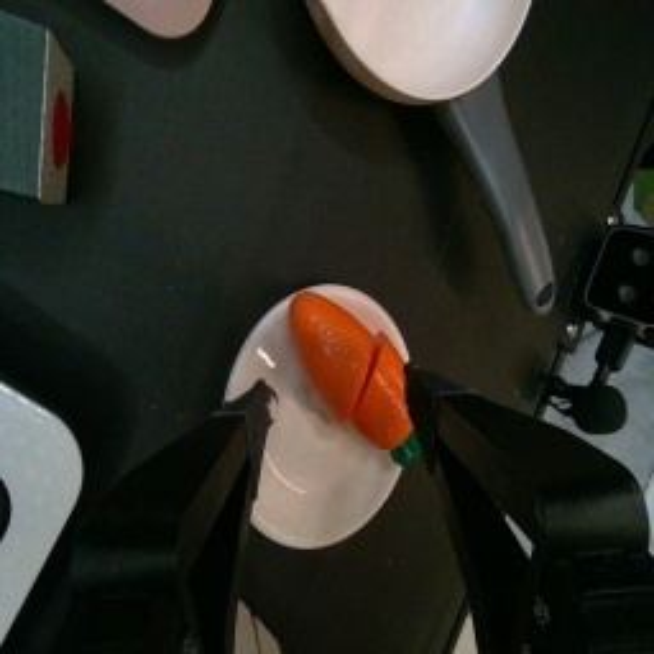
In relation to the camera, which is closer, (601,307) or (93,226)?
(93,226)

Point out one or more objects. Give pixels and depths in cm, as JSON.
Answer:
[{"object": "white plate", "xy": [297, 501], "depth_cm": 20.1}, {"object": "pan", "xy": [422, 39], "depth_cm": 19.2}, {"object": "carrot", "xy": [346, 371], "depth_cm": 17.8}]

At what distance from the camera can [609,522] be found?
0.071m

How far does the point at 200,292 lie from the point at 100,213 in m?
0.046

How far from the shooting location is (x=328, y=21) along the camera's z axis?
163 millimetres

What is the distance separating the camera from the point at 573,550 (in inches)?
2.80

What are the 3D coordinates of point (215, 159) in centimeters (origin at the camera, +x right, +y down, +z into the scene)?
(-4.9, -5.6, 17.5)

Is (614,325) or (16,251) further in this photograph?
(614,325)

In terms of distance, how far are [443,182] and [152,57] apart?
14.6 cm

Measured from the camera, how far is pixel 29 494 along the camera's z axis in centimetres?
13.0

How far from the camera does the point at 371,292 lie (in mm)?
211

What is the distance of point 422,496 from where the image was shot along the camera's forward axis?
0.247 meters

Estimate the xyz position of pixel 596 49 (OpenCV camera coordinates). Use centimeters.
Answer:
(16.4, -12.9, 24.3)

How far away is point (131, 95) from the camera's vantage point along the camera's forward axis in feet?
0.527

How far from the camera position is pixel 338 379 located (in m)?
0.179

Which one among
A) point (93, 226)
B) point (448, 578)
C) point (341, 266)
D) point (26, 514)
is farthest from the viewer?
point (448, 578)

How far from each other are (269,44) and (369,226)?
7.8 centimetres

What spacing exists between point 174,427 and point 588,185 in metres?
0.270
